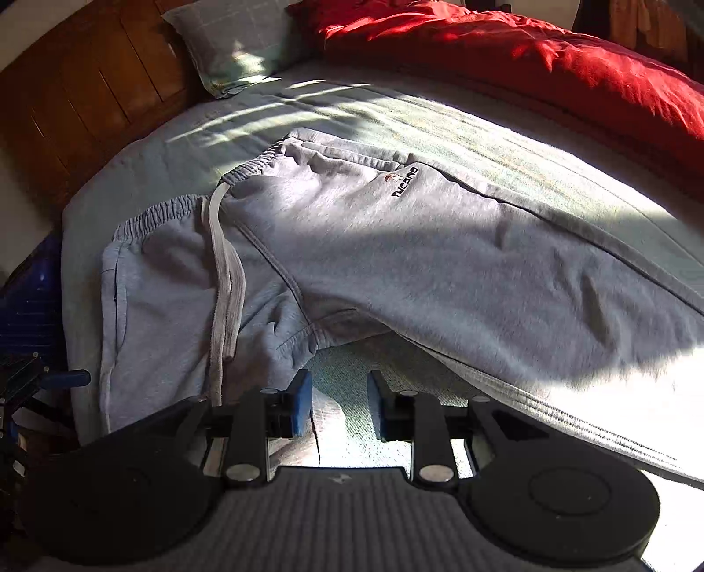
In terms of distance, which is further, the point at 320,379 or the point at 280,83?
the point at 280,83

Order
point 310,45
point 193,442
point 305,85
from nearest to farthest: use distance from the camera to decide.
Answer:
point 193,442
point 305,85
point 310,45

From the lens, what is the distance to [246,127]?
56.6cm

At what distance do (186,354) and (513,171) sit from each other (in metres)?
0.42

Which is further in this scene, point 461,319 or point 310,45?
point 310,45

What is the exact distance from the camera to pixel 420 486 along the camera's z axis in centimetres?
5.6

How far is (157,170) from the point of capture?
0.55 m

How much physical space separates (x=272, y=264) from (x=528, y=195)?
0.29 m

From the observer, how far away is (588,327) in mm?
215

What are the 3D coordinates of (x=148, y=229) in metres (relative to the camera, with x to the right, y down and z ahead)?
(-0.252, -0.096, 0.374)

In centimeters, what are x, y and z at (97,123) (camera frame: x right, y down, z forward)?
(-73.9, -54.6, 68.0)

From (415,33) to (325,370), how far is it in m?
0.71

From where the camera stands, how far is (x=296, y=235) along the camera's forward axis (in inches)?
13.30

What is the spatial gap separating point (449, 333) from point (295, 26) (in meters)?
1.05

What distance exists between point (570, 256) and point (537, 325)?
9.3cm

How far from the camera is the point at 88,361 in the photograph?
0.32m

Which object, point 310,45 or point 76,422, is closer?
point 76,422

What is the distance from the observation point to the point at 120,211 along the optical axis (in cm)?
49.7

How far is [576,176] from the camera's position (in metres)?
0.32

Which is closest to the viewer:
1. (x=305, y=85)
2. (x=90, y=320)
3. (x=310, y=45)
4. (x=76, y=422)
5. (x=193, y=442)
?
(x=193, y=442)

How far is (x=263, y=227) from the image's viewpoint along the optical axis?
34.2cm

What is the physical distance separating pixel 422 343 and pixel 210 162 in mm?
478

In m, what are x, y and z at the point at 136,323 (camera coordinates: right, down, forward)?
(-0.222, 0.022, 0.309)
